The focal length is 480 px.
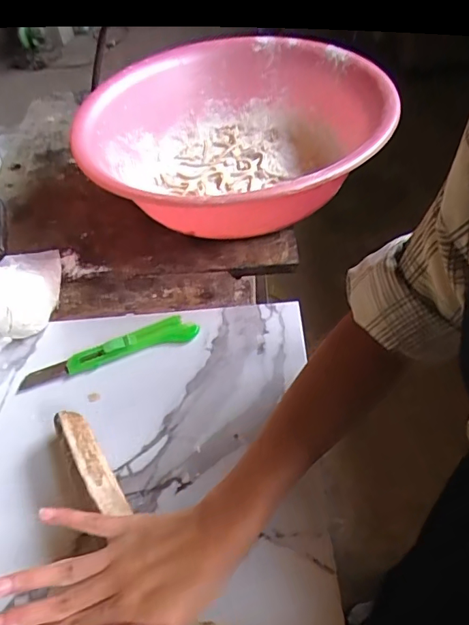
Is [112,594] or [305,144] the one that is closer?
[112,594]

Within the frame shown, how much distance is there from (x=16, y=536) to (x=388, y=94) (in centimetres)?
64.6

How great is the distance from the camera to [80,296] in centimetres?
59.6

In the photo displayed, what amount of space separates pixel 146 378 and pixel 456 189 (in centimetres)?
34.8

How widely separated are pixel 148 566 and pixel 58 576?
0.206ft

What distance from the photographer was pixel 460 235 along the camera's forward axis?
26.6 centimetres

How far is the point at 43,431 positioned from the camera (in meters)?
0.470

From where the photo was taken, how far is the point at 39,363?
20.83 inches

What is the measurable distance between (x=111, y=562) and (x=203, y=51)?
0.762m

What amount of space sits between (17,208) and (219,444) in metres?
0.485

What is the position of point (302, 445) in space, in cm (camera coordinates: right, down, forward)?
(5.1, 10.1, 36.7)

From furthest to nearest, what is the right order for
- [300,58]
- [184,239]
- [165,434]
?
[300,58] > [184,239] > [165,434]

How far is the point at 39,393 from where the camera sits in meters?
0.497

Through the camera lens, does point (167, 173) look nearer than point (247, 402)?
No

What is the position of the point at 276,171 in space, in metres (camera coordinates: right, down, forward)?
(0.063, -0.210, 0.723)

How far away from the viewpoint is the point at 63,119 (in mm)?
883

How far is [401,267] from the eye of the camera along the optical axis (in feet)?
1.138

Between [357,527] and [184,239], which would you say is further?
[357,527]

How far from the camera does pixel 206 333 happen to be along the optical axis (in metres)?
0.526

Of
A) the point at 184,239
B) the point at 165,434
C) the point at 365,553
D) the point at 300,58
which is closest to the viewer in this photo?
the point at 165,434

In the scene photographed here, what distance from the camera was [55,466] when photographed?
425mm

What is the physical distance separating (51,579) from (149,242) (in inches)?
16.59

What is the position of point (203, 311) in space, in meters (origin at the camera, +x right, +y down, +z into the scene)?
(-0.035, -0.001, 0.548)
